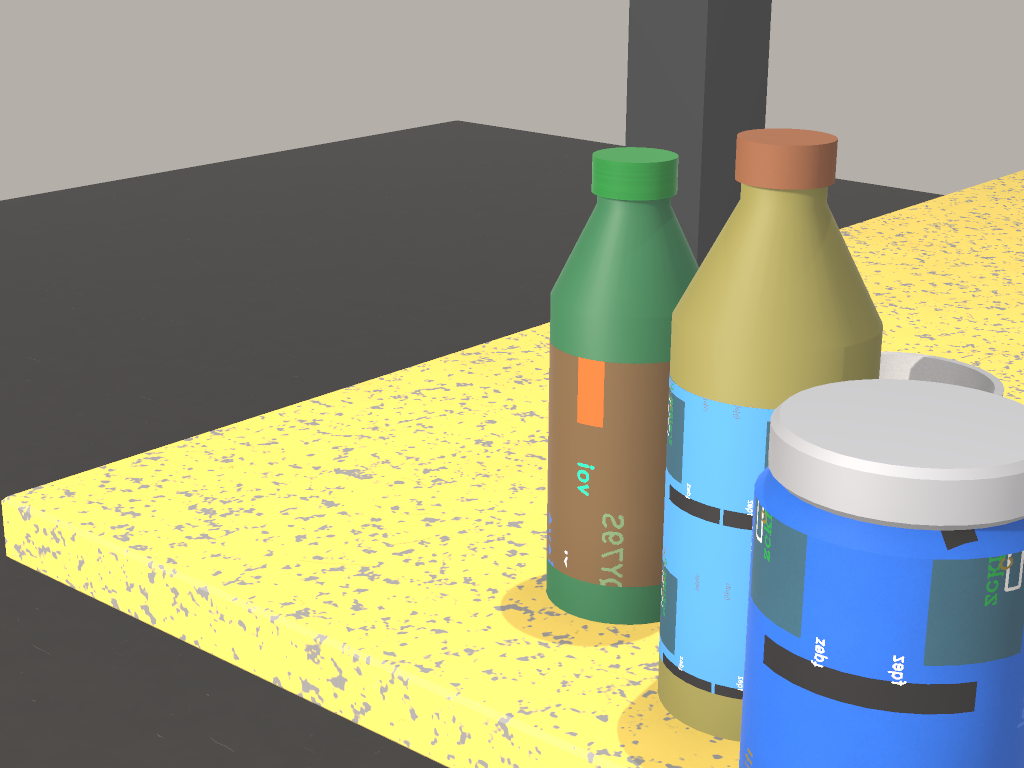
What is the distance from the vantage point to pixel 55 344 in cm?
386.0

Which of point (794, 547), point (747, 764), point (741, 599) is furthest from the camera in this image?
point (741, 599)

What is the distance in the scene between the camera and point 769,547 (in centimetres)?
40.9

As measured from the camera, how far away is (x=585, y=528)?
60.9 cm

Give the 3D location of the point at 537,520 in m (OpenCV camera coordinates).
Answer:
(0.011, 0.057, 0.708)

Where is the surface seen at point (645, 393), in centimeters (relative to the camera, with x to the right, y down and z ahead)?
(4.6, 0.3, 58.8)

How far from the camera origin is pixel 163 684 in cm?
233.7

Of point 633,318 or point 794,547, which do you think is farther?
point 633,318

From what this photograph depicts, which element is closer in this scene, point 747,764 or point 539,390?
point 747,764

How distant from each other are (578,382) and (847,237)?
65.4cm

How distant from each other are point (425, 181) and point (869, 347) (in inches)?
205.27

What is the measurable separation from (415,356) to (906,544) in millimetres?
3422

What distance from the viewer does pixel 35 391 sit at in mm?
3539

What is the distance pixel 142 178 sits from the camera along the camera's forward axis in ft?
18.626

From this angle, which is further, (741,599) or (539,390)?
(539,390)

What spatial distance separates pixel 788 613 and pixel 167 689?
6.644 feet

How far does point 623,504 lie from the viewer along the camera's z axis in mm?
601

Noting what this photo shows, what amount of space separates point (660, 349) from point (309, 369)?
124.02 inches

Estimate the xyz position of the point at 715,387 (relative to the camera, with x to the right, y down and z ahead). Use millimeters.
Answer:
(61, 1, 507)

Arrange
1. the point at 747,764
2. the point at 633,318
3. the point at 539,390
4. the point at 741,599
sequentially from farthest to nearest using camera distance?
the point at 539,390
the point at 633,318
the point at 741,599
the point at 747,764

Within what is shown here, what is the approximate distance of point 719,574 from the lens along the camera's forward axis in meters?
0.523

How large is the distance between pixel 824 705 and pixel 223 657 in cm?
30.7

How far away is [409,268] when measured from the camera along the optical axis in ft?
14.918
